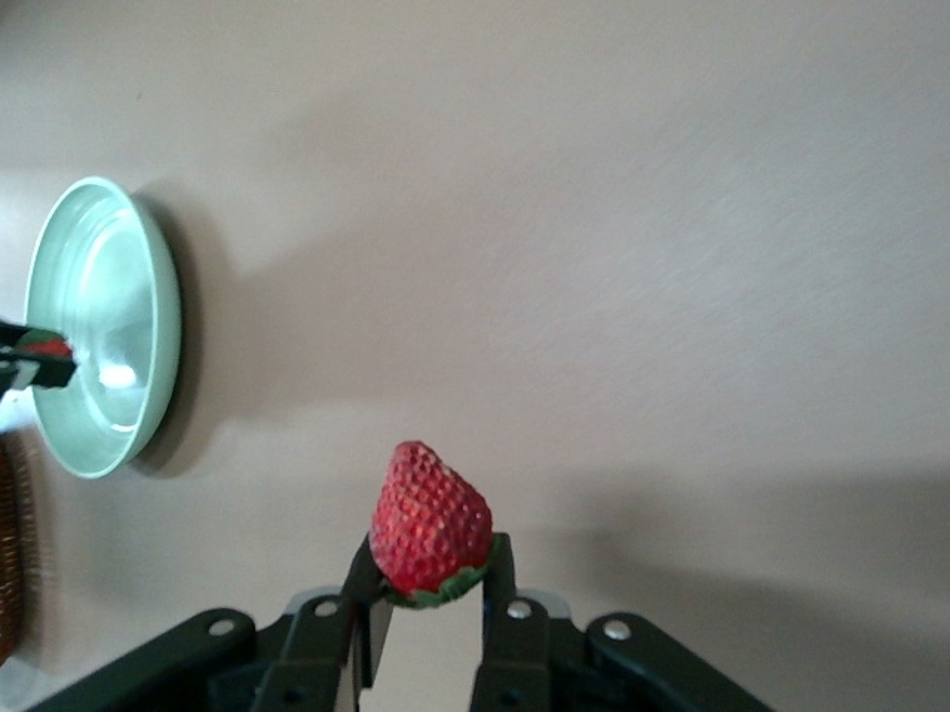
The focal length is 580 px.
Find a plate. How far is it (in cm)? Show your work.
Pixel: (104, 282)
Endpoints: (103, 178), (103, 475)
Size in pixels = 475 - 178 = 297 px
True size: about 19.4 cm
Depth = focal length * true size / size in pixels = 580 * 19.4 / 297 = 37.9 cm
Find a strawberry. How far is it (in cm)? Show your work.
Pixel: (431, 533)
Endpoints: (410, 604), (452, 470)
Size in pixels = sqrt((452 - 410)^2 + (604 - 470)^2) = 140 px
True size: about 3.2 cm
Depth = focal length * true size / size in pixels = 580 * 3.2 / 140 = 13.3 cm
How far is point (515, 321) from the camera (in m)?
0.230
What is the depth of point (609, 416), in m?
0.208
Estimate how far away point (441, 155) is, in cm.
25.2
